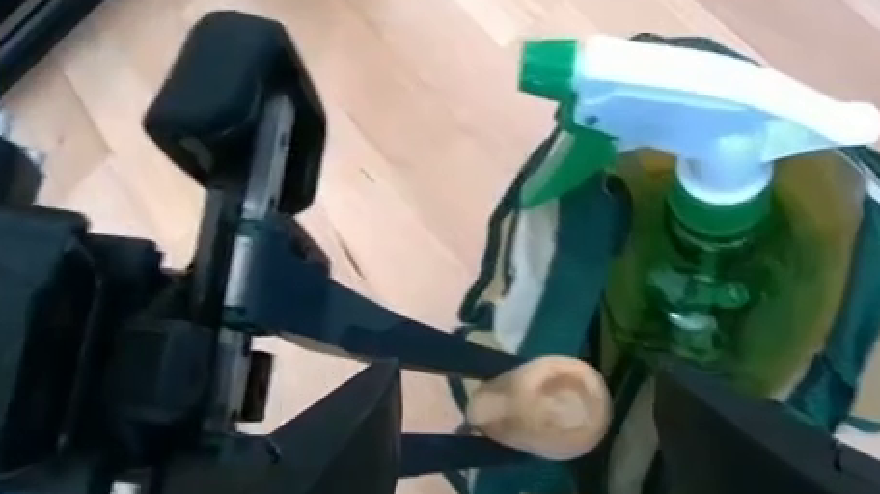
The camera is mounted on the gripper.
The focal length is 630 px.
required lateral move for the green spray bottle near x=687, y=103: Right
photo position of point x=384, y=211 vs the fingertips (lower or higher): Higher
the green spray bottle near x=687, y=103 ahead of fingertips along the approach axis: 72 millimeters
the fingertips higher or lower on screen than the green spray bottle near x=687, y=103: Lower
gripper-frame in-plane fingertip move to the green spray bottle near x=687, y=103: Right by 44 millimeters, then up by 43 millimeters
